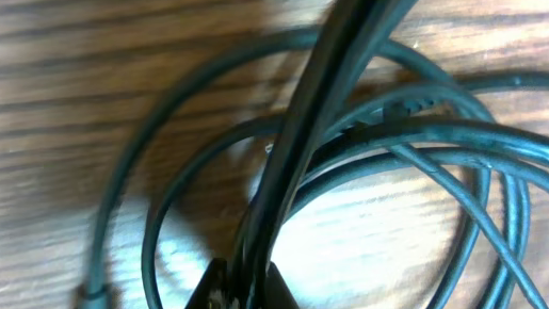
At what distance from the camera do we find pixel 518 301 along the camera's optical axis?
0.467 ft

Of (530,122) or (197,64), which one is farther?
(530,122)

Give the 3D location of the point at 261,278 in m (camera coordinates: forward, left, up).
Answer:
(0.091, 0.004, -0.033)

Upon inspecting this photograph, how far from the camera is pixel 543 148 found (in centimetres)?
9.7

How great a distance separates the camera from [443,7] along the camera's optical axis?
8.4 cm

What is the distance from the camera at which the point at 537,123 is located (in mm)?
105

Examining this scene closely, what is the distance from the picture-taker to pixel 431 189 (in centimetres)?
10.8

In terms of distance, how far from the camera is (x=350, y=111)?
8.7 centimetres

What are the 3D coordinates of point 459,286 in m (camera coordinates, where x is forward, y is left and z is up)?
(0.130, -0.067, -0.048)

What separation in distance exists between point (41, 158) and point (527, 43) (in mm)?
124

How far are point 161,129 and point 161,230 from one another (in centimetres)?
3.0

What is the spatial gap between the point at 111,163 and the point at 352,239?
0.243 feet

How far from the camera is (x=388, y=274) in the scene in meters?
0.121

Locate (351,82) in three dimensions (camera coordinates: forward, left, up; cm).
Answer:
(8.4, -1.8, 1.7)

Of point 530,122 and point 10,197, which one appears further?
point 530,122

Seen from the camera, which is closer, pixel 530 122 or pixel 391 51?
pixel 391 51

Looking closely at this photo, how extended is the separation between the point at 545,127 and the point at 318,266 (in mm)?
79

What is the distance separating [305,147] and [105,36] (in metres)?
0.051

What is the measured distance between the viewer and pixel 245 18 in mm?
75

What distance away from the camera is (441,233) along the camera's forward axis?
0.117 metres
